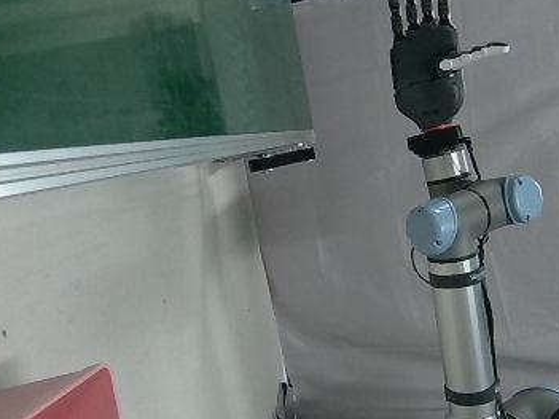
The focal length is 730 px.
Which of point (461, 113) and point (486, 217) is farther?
point (461, 113)

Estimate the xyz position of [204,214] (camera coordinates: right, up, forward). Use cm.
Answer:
(-13.4, -0.9, 133.9)

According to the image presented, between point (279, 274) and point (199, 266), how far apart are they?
385 millimetres

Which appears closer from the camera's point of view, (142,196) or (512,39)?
(142,196)

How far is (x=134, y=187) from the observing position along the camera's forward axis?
1.033m

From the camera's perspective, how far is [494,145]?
4.930 feet

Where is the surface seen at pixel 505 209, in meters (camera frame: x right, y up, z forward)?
(0.323, 0.000, 1.026)

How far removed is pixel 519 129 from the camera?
4.884 ft

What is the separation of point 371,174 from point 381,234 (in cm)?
13.2

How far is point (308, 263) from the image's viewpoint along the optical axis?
1.603 m

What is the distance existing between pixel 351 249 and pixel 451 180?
56.6cm

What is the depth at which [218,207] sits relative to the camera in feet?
4.668

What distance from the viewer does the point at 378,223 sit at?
5.130 ft

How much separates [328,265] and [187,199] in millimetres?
453

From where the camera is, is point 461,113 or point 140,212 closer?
point 140,212

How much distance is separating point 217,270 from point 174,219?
0.215 m

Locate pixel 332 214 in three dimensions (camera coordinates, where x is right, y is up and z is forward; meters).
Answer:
(0.114, -0.010, 1.578)

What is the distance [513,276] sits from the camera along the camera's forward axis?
59.82 inches

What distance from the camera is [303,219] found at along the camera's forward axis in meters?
1.591

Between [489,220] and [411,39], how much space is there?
0.920 ft

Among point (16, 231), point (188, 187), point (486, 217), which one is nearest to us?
point (16, 231)

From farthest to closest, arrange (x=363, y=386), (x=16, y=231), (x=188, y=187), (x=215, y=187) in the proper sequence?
(x=363, y=386), (x=215, y=187), (x=188, y=187), (x=16, y=231)

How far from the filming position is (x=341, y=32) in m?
1.535
